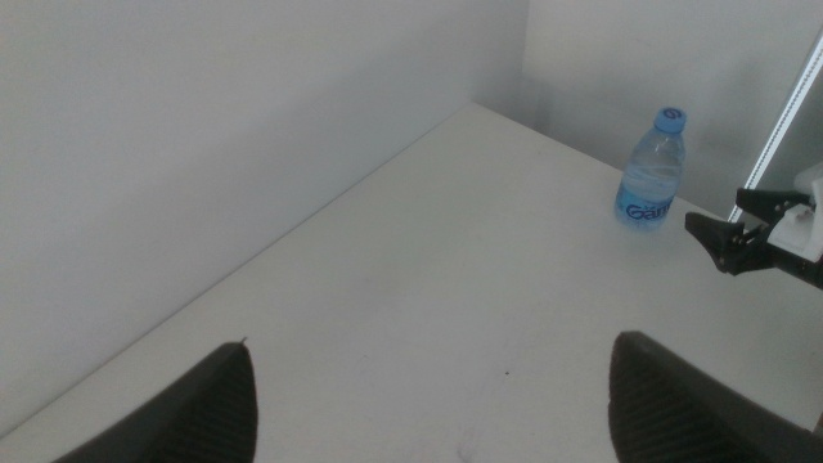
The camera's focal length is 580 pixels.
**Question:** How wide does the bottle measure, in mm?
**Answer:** 60 millimeters.

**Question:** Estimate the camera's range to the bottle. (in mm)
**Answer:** 671 millimeters.

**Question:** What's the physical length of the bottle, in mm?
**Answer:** 151 millimeters.

